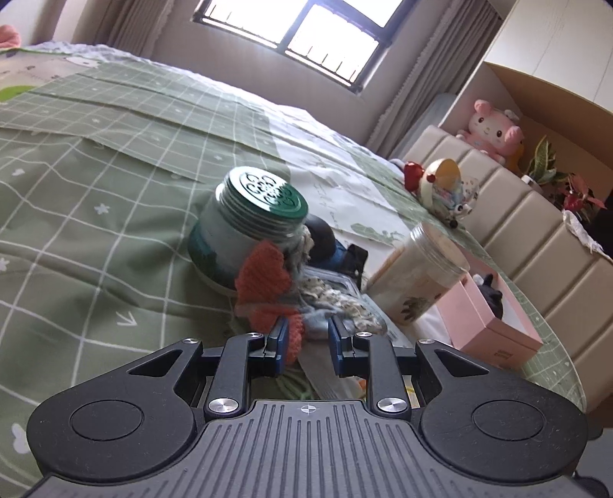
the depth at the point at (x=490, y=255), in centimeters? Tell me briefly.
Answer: Relative to the camera, the point at (x=490, y=255) sits at a depth of 90.5 centimeters.
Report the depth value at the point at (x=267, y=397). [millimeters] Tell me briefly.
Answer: Along the camera's viewing axis, the point at (x=267, y=397) is 157 millimeters out.
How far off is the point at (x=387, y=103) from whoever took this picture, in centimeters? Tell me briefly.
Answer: The point at (x=387, y=103) lies at roughly 201.4 centimeters from the camera.
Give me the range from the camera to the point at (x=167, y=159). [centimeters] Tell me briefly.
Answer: Seen from the camera, the point at (x=167, y=159) lies at a depth of 30.8 centimeters.
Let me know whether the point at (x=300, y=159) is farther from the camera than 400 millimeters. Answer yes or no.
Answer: yes
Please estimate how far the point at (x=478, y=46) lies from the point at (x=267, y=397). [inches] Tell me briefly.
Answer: The point at (x=267, y=397) lies at a distance from the point at (x=478, y=46) of about 108.5 inches.
